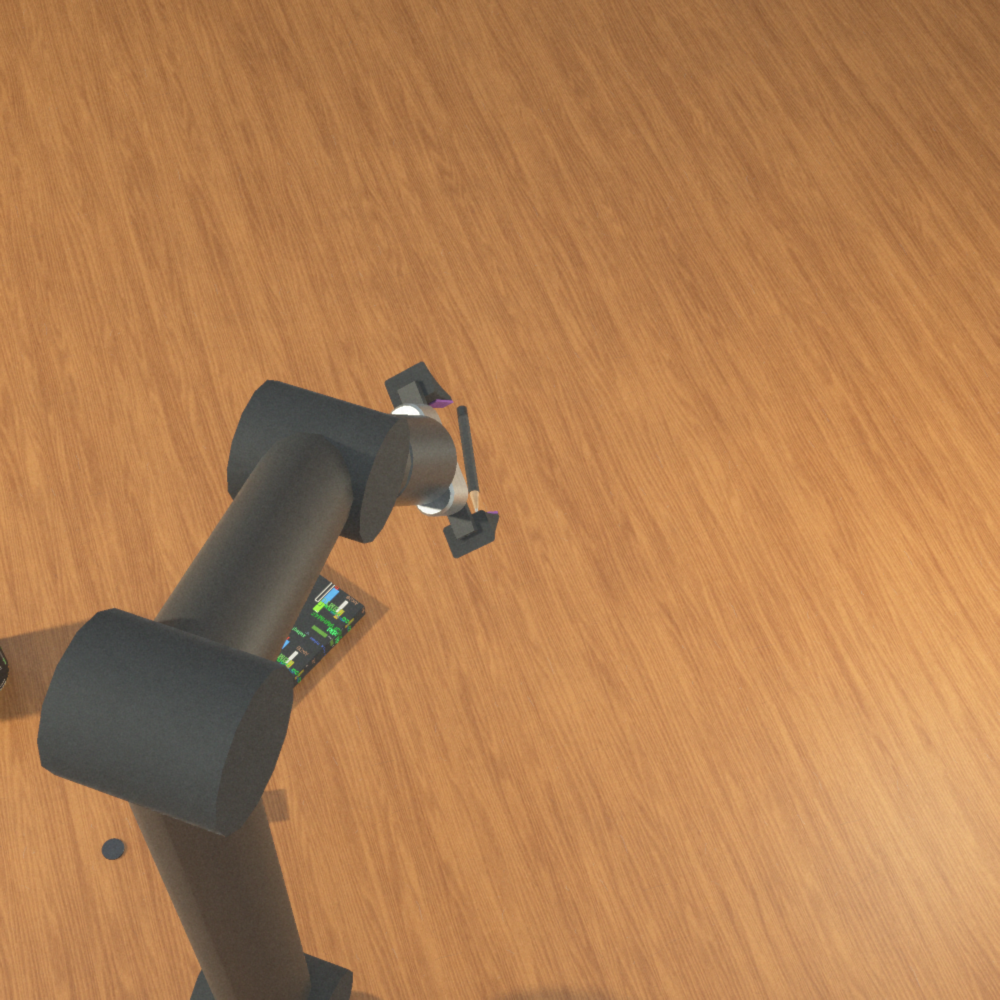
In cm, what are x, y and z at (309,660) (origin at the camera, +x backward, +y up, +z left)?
(-159.1, -15.9, 18.9)

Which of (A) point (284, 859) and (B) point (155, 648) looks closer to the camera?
(B) point (155, 648)

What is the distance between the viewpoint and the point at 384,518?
116.8 centimetres

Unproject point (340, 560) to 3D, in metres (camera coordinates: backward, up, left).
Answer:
(-1.678, -0.063, 0.166)

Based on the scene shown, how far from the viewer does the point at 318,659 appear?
1.605 m

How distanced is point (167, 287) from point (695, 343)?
622 mm

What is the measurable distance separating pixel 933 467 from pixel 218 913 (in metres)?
1.044

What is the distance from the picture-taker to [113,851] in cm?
149.0

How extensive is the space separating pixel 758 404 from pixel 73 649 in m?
1.119

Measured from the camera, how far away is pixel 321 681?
1597 mm

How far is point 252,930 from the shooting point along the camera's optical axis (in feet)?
3.382

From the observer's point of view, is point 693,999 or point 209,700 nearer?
point 209,700

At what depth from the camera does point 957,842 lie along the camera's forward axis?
1507 millimetres

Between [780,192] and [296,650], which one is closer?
[296,650]

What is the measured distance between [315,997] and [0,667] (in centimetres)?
53.7

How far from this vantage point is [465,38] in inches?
84.83

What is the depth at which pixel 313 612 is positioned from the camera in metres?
1.623
